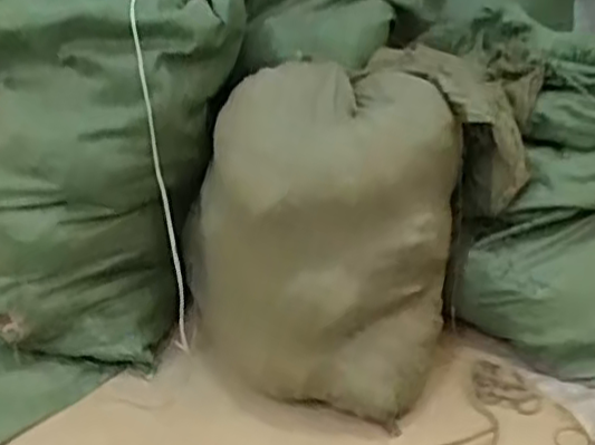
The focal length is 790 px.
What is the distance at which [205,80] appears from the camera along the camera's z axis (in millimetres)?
1389

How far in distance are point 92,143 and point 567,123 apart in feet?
2.42

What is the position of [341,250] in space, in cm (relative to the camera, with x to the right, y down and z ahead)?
(5.8, 3.7, 106.1)

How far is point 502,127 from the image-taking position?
1.26 metres

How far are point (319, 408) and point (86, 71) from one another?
0.63 metres

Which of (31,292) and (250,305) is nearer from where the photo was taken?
(250,305)

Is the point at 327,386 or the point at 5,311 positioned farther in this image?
the point at 5,311

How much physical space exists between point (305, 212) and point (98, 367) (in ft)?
1.90

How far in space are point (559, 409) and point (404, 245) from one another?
0.32 meters

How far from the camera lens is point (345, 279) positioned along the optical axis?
1.09 meters

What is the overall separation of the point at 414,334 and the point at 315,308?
172mm

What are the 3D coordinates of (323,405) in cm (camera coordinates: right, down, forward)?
(3.8, 27.1, 117.5)

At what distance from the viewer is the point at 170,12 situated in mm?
1251

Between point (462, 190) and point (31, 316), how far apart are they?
75.7cm

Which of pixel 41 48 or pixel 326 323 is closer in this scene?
pixel 326 323

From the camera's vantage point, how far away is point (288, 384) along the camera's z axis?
3.899 ft

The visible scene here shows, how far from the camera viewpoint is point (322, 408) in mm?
1173

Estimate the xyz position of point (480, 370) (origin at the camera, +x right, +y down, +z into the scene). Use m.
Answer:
(0.282, 0.229, 1.234)

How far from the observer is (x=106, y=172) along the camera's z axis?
1291 mm

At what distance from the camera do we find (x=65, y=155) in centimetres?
128.4

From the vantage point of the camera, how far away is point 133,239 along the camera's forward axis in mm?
1277
